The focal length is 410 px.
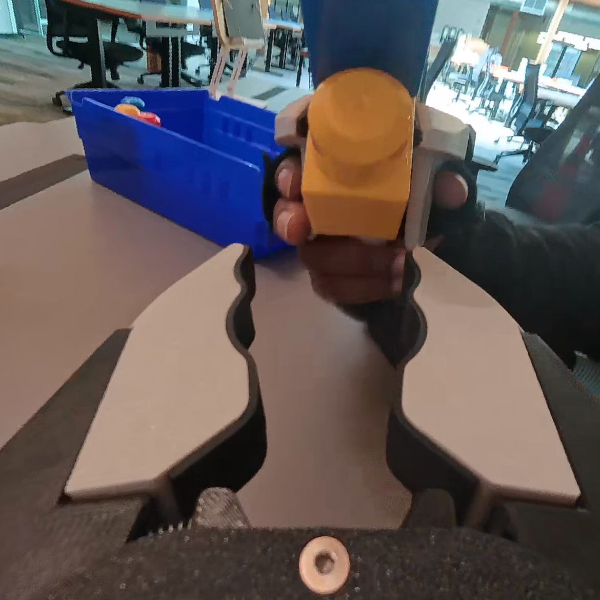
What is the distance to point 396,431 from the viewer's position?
7.4 centimetres

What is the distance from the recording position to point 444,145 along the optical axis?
13.6 centimetres

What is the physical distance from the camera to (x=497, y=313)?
95 millimetres

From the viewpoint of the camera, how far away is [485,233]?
0.960 feet

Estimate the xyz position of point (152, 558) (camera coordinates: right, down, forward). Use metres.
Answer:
(-0.017, 0.030, 0.052)

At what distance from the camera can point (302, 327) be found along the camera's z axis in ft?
1.164

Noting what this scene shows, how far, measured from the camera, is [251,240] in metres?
0.408

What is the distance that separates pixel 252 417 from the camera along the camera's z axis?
73 millimetres

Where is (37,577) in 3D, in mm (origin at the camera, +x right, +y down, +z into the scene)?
(-31, 34, 55)

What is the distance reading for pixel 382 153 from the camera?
0.103 metres

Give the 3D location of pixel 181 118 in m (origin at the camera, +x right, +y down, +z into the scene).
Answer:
(-0.165, -0.266, 0.601)

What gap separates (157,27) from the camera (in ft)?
9.855
